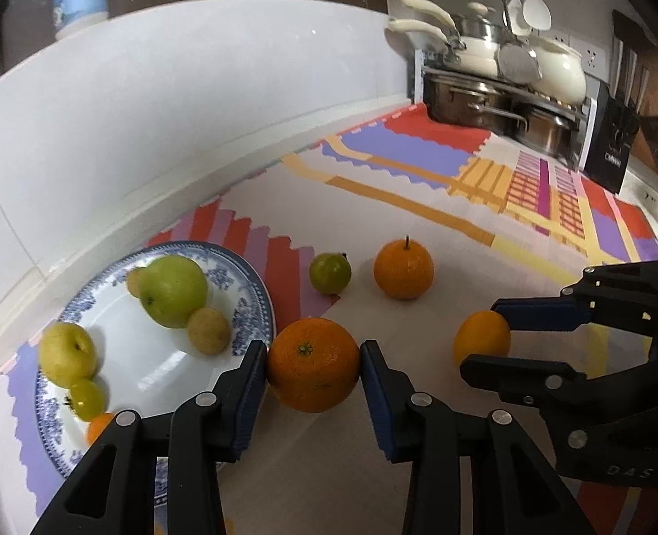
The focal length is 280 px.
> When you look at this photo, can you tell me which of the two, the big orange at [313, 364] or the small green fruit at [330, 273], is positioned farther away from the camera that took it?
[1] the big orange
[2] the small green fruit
2
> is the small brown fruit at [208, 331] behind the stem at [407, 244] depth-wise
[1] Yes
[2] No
2
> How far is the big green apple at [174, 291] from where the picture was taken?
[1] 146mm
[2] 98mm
1
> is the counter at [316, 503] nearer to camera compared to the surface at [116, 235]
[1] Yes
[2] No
1
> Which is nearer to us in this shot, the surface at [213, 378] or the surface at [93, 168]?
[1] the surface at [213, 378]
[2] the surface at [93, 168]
1
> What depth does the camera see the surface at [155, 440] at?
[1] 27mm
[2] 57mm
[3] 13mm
2
